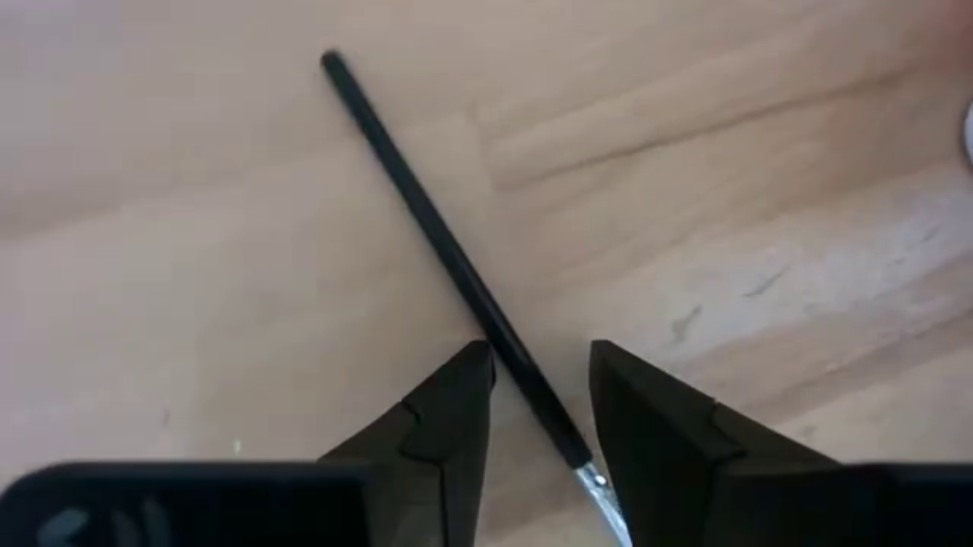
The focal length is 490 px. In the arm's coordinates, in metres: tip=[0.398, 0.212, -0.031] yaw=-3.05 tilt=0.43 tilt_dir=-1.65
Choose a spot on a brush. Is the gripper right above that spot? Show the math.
Brush: at (450, 262)
Going straight down, the gripper lands at: (534, 360)
Gap right in the picture ~ -0.019 m
Gap up in the picture ~ 0.022 m
Picture right, in the arm's axes = (cos(yaw), sin(yaw)) = (cos(-3.05), sin(-3.05)) = (-0.996, -0.091)
Picture up, in the arm's axes = (-sin(yaw), cos(yaw)) = (0.091, -0.996)
Move = gap right * picture right + gap up * picture up = -0.019 * (-0.996, -0.091) + 0.022 * (0.091, -0.996) = (0.021, -0.020) m
Goal = tip + move = (0.398, 0.212) + (0.021, -0.020) = (0.419, 0.192) m
Length of the move = sqrt(0.021**2 + (-0.020)**2) = 0.029 m
Lined up (within 0.02 m)? 0.029 >= 0.02, so no
